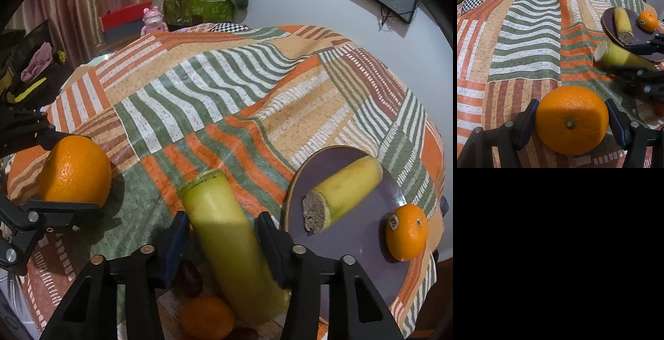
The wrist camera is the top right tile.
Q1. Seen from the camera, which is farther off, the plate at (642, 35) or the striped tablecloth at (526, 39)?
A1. The plate is the farther one.

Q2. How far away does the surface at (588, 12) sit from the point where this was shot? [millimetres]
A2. That's 238 millimetres.

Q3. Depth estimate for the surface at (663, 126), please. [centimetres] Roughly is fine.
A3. Its depth is about 12 centimetres.

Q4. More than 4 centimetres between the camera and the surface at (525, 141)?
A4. Yes

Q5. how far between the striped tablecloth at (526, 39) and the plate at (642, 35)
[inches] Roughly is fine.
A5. Roughly 11 inches in a straight line.

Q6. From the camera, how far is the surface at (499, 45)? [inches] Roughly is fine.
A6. It's 7 inches away.

